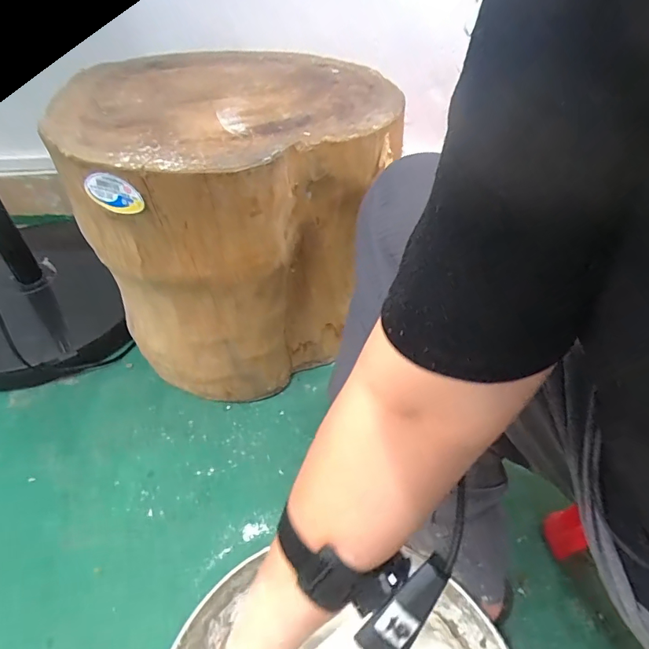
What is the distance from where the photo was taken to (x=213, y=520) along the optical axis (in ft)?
1.80

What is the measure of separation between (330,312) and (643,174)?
450 millimetres

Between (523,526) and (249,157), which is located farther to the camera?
(523,526)

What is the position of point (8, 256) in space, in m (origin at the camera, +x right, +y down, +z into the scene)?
(-0.505, -0.109, 0.716)

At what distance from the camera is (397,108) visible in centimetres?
54.0

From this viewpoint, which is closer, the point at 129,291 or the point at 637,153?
the point at 637,153

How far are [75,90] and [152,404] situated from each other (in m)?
0.41

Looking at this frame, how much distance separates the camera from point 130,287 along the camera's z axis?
0.55 m

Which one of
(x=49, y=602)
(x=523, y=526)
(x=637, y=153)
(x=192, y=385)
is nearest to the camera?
(x=637, y=153)

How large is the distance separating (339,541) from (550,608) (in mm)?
375

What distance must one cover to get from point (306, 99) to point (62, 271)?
1.759 ft

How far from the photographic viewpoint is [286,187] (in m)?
0.47

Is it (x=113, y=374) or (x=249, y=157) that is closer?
(x=249, y=157)

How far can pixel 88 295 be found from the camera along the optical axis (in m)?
0.81

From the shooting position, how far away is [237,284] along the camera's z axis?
523 millimetres

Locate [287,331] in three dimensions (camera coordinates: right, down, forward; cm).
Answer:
(-5.4, 1.1, 65.8)

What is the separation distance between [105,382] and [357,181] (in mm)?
477

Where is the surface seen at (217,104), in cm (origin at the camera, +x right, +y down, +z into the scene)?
(-12.3, -25.1, 51.3)

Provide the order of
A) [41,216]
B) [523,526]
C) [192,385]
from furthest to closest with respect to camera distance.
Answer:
1. [41,216]
2. [192,385]
3. [523,526]

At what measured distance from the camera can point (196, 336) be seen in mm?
583

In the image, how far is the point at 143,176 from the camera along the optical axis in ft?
1.35

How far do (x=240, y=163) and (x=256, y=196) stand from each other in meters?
0.03

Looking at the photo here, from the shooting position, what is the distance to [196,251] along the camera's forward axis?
0.48 meters
